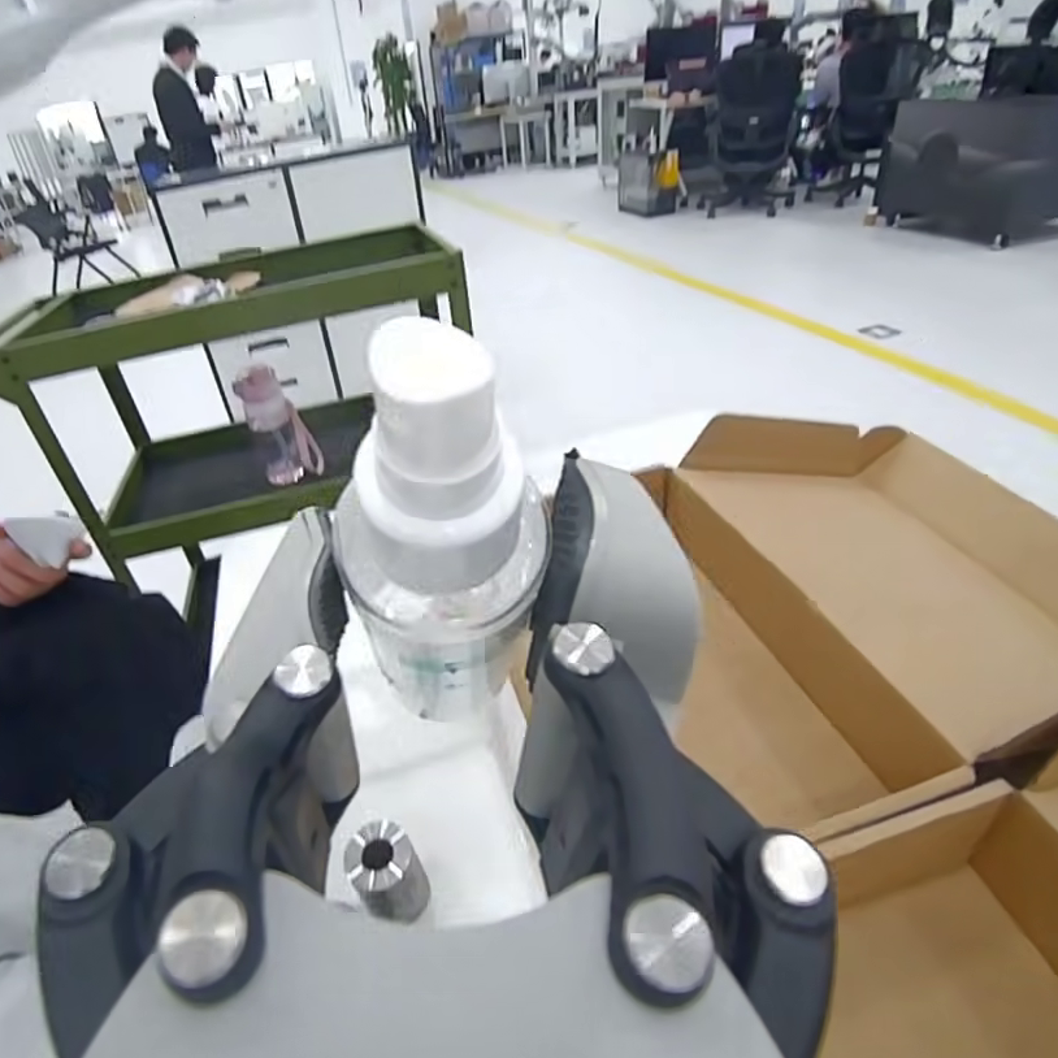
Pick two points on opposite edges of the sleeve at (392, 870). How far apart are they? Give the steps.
Actual size ~ 3.7 cm
Edge pixels: (353, 890), (418, 858)
Apparent size = sqrt((418 - 353)**2 + (890 - 858)**2) = 72 px
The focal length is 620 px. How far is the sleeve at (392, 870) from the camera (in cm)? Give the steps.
Distance from the camera = focal length * actual size / apparent size = 620 * 3.7 / 72 = 31.9 cm
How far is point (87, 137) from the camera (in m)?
4.876
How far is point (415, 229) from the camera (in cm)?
111.2
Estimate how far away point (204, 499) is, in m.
1.131
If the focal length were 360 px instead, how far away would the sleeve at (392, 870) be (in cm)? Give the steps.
Distance from the camera = focal length * actual size / apparent size = 360 * 3.7 / 72 = 18.5 cm
